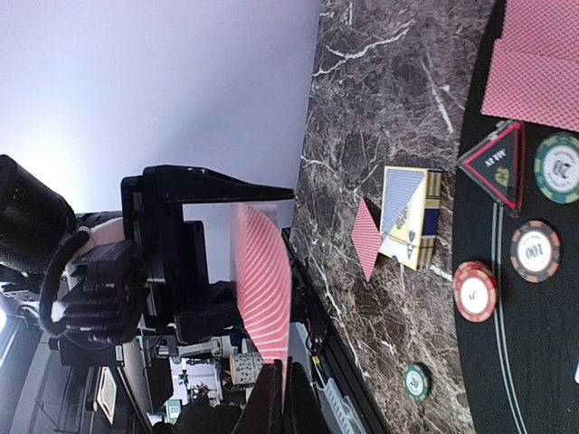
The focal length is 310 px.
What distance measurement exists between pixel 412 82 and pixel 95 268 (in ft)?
1.014

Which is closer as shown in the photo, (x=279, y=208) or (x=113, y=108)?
(x=113, y=108)

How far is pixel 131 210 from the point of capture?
171 millimetres

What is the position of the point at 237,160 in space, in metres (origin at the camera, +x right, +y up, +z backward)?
(-0.088, 0.116, -0.619)

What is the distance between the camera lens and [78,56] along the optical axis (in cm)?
44.7

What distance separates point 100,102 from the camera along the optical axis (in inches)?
19.65

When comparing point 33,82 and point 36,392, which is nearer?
point 33,82

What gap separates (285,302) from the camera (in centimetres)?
10.9

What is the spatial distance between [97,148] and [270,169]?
363 millimetres

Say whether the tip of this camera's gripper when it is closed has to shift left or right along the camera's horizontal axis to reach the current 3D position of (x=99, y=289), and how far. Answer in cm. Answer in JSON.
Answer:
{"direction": "left", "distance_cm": 6.3}

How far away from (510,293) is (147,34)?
63.9cm

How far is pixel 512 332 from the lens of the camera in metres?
0.166

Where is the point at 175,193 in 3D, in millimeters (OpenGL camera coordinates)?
(-59, 14, -166)

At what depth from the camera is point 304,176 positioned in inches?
23.19

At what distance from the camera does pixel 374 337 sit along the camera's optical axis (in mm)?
350

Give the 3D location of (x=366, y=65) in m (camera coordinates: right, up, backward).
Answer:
(0.110, 0.195, -0.355)

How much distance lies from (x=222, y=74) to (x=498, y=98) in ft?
1.609

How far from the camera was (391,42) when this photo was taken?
11.78 inches

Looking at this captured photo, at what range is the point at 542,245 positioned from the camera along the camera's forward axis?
0.147 metres

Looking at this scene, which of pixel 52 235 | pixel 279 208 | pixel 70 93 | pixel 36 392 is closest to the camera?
pixel 52 235

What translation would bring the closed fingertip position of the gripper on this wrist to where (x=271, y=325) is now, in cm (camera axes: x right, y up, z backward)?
(-0.4, 1.0, -2.2)

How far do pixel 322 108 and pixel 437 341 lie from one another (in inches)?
15.63

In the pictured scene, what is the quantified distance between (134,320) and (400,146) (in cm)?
29.1

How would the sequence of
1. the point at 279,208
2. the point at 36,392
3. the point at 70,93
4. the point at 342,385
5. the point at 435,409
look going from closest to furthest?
the point at 435,409 → the point at 342,385 → the point at 70,93 → the point at 279,208 → the point at 36,392

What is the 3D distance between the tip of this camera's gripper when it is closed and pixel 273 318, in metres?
0.025

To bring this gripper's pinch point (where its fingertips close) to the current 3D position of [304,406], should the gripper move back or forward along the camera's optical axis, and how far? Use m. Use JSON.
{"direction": "back", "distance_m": 0.028}

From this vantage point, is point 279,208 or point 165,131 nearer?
point 165,131
